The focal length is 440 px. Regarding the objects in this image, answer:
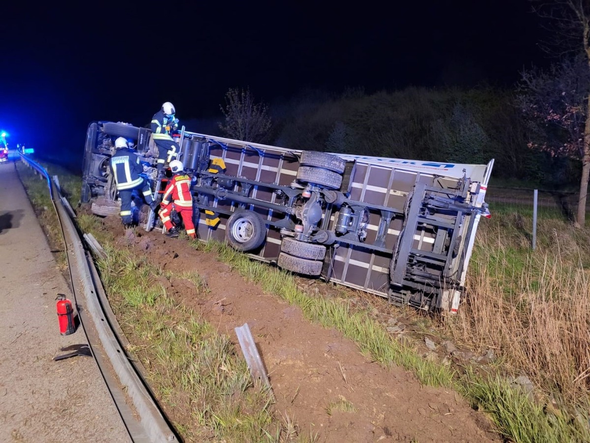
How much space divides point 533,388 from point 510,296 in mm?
2470

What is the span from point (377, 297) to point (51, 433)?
5136mm

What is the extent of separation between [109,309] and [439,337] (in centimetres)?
427

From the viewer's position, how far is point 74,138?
55.5 meters

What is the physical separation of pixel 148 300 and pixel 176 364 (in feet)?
4.78

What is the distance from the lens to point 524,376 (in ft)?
15.9

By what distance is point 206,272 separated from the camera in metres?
6.25

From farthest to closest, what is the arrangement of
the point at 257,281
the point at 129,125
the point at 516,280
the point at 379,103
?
the point at 379,103
the point at 129,125
the point at 516,280
the point at 257,281

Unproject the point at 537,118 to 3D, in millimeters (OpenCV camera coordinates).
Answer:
(7225, -3073, 13227)

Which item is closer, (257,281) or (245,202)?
(257,281)

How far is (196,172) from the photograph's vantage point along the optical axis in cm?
820

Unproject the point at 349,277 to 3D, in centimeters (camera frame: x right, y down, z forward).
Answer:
(89, 92, 730)

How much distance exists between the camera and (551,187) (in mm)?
17406

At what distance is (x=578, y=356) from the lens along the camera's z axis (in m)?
4.95

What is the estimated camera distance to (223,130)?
23656 mm

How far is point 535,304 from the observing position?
19.3 feet

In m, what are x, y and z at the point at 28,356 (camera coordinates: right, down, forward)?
(-2.37, 1.20, 3.94)

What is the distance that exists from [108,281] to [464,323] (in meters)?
4.69

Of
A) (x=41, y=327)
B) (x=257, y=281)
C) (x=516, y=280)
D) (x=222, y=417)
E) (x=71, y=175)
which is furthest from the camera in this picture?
(x=71, y=175)

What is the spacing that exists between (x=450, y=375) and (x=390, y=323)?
7.46ft

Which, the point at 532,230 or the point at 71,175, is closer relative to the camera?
the point at 532,230

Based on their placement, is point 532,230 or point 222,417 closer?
point 222,417

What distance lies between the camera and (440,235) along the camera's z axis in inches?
261
